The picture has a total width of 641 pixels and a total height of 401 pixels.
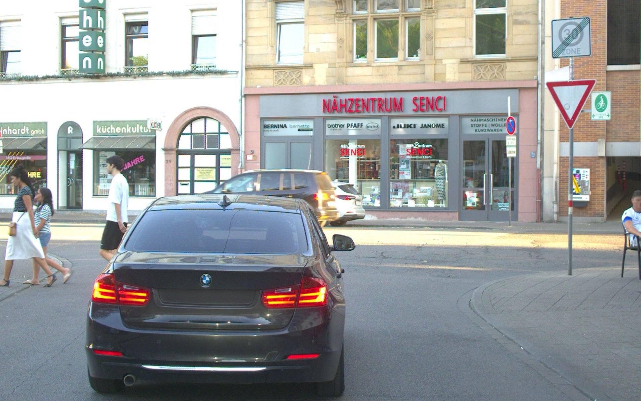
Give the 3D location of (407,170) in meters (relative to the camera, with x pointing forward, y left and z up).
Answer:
(42.40, -3.32, 0.97)

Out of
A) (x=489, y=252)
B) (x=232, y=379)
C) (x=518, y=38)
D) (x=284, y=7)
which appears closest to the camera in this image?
(x=232, y=379)

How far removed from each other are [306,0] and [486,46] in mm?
7715

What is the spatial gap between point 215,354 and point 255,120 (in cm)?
3432

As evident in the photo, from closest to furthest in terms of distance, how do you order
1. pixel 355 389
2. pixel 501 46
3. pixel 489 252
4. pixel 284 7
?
1. pixel 355 389
2. pixel 489 252
3. pixel 284 7
4. pixel 501 46

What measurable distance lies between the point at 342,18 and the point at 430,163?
6.22 meters

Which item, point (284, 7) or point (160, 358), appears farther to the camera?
point (284, 7)

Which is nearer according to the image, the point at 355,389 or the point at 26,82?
the point at 355,389

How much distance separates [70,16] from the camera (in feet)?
144

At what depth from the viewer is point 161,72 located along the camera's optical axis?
4246 cm

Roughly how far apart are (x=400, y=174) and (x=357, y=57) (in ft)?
16.5

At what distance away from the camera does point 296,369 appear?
705 cm

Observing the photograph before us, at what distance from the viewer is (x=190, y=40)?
138 feet

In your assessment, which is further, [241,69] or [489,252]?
[241,69]

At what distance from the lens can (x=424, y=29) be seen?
44.8m

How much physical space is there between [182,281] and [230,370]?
62 cm

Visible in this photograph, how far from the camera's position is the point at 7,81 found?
45.0 metres

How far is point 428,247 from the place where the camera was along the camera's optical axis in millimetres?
23499

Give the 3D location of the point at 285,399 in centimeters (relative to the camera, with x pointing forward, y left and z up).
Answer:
(746, 21, -132)

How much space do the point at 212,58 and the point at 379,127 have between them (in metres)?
7.90

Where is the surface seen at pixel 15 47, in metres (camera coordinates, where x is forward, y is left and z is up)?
(45.17, 11.98, 5.82)

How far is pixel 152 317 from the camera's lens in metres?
7.10

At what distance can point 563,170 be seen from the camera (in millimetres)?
37221
